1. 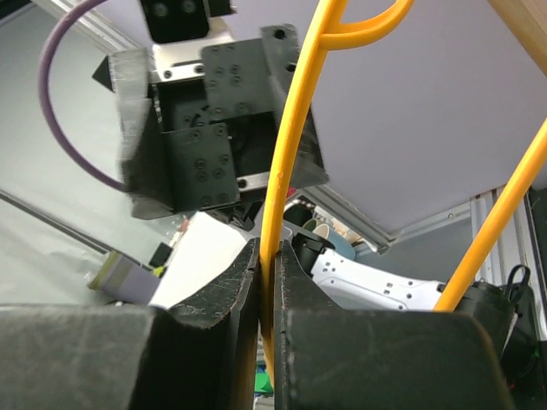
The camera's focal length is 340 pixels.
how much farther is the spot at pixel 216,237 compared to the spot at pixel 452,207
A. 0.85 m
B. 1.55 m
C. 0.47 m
B.

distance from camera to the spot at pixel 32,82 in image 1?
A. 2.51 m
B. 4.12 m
A.

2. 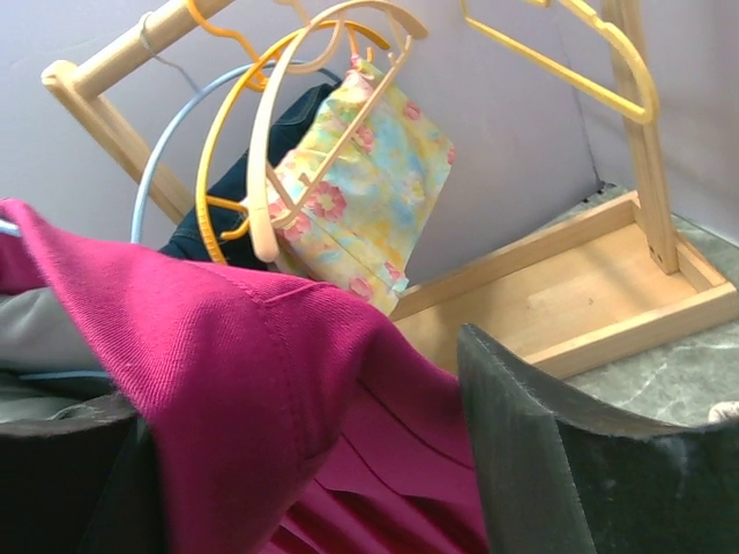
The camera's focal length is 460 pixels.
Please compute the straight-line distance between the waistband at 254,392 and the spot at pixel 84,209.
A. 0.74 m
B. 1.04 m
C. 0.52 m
A.

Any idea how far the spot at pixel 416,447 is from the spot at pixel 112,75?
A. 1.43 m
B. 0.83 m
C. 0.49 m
C.

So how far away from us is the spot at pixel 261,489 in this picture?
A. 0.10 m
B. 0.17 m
A.

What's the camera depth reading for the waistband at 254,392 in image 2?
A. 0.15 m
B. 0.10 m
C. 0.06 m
B.

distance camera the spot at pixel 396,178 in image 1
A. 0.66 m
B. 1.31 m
A.

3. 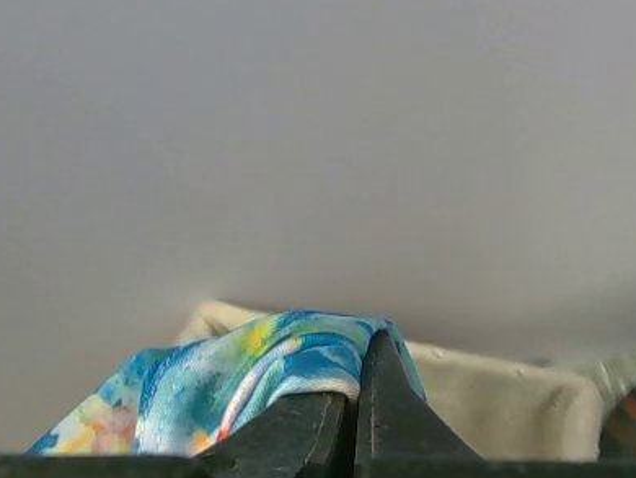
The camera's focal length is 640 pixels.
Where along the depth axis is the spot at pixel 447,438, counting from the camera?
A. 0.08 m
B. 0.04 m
A.

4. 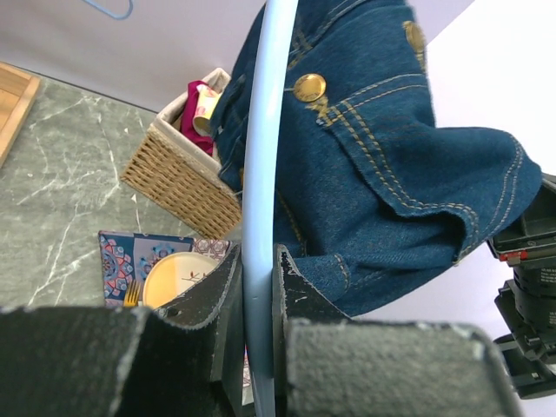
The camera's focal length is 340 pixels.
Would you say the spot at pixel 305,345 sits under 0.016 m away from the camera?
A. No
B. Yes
A.

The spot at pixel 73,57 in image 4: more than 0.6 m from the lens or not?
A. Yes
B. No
A.

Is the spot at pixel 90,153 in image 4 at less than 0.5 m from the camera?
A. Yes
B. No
B.

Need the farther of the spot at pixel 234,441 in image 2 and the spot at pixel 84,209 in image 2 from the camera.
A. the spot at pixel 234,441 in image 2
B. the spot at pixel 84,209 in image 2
B.

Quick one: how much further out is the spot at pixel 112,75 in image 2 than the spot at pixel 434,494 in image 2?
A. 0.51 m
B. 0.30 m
B.

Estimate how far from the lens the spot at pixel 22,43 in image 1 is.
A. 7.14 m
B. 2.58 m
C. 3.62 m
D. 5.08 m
B.

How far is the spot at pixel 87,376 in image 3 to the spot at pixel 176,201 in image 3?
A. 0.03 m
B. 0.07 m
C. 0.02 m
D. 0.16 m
D.

